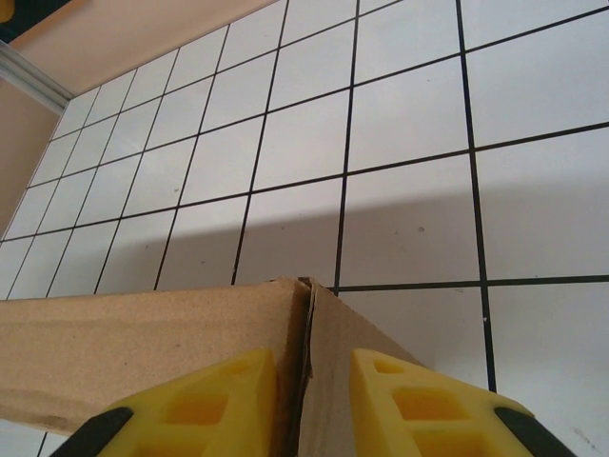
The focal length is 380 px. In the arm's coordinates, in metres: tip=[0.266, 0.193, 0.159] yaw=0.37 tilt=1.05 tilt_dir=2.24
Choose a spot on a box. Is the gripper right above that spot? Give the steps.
Box: at (77, 354)
Going straight down, the gripper lands at: (316, 372)
Gap right in the picture ~ -0.102 m
Gap up in the picture ~ 0.015 m
Picture right, in the arm's axes = (cos(yaw), sin(yaw)) = (cos(0.37), sin(0.37)) = (0.932, 0.362)
Picture up, in the arm's axes = (-sin(yaw), cos(yaw)) = (-0.362, 0.932)
Move = gap right * picture right + gap up * picture up = -0.102 * (0.932, 0.362) + 0.015 * (-0.362, 0.932) = (-0.100, -0.023) m
Target = tip + move = (0.266, 0.193) + (-0.100, -0.023) = (0.166, 0.170) m
Distance to move = sqrt((-0.100)**2 + (-0.023)**2) = 0.103 m
Lined up (within 0.02 m)? 0.103 >= 0.02, so no
